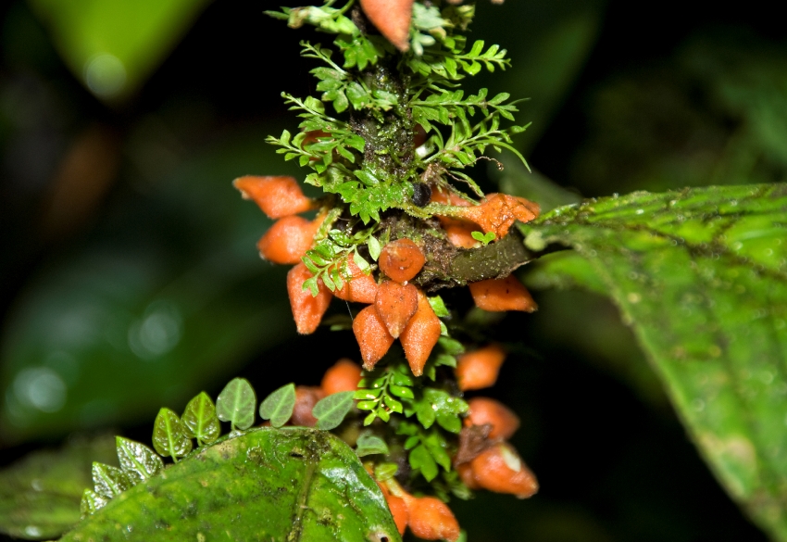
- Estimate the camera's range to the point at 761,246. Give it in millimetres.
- 231 mm
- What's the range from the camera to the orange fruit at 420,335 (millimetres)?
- 231 mm
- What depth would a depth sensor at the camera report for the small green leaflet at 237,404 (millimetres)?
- 253 mm
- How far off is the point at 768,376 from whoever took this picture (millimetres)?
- 218 mm
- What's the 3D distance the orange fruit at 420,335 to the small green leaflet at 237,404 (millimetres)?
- 49 mm
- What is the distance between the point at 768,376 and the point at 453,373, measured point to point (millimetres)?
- 74 mm
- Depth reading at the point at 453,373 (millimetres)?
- 265 mm
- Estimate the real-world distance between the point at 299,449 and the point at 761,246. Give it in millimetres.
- 104 mm
